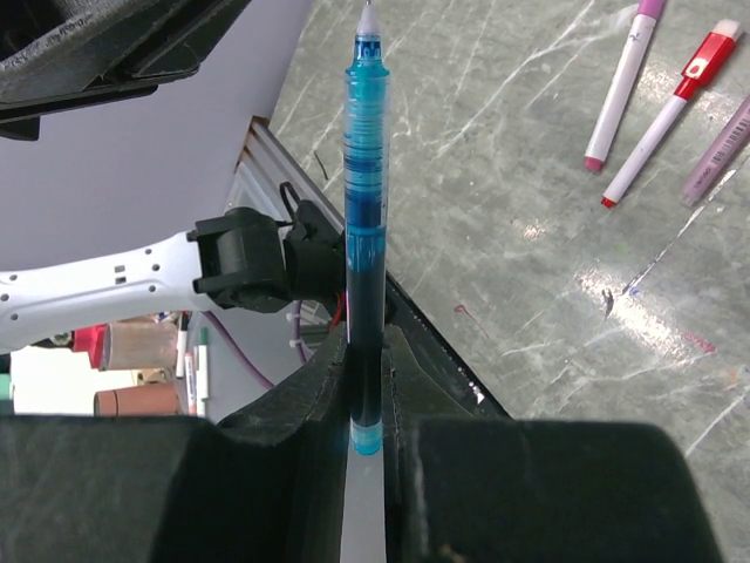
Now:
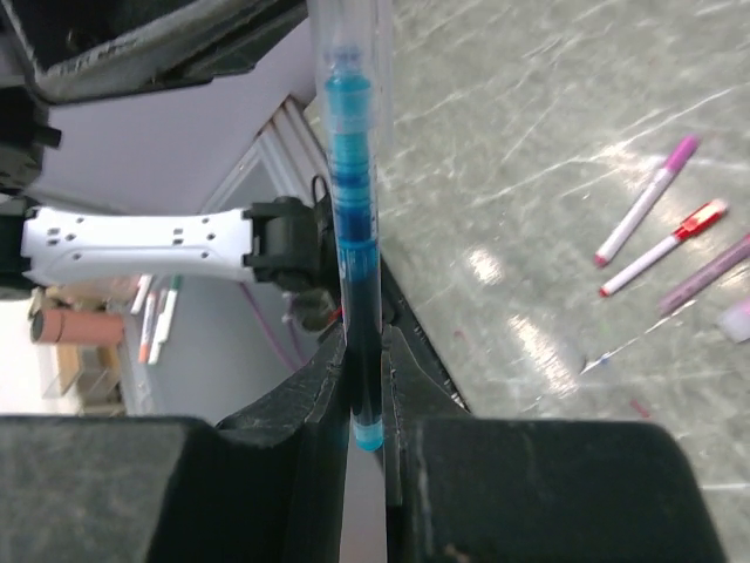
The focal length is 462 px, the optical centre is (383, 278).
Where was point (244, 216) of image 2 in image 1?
[189, 238]
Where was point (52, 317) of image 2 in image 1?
[106, 398]
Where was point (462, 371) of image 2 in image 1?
[473, 351]
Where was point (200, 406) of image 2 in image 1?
hidden
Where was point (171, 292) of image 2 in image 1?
[201, 347]
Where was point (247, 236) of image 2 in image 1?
[196, 259]
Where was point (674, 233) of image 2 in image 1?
[677, 91]
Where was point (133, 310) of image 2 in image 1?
[177, 373]
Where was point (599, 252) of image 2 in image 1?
[590, 154]
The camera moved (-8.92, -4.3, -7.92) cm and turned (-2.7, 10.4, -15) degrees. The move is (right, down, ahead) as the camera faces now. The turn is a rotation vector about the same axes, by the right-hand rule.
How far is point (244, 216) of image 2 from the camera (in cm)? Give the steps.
In image 1: (189, 238)
Lens distortion: small
Corrected for the turn = (189, 238) rotated by (2.7, -10.4, 15) degrees = (102, 145)
Parallax in x = 102 − 244 = -142 px
Pixels from centre = 102 − 383 = -281 px
Depth = (focal length × move right − pixels from centre × move ahead) / parallax = (462 × (-8.92) − (-281) × (-7.92)) / (-142) = (-4121.04 − 2225.52) / (-142) = -6346.56 / (-142) = 44.7 cm
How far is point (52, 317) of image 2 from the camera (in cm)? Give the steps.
In image 1: (106, 398)
Lens distortion: small
Corrected for the turn = (106, 398) rotated by (2.7, -10.4, 15) degrees = (-43, 293)
Parallax in x = -43 − 52 = -95 px
Pixels from centre = -43 − 383 = -426 px
Depth = (focal length × move right − pixels from centre × move ahead) / parallax = (462 × (-8.92) − (-426) × (-7.92)) / (-95) = (-4121.04 − 3373.92) / (-95) = -7494.96 / (-95) = 78.9 cm
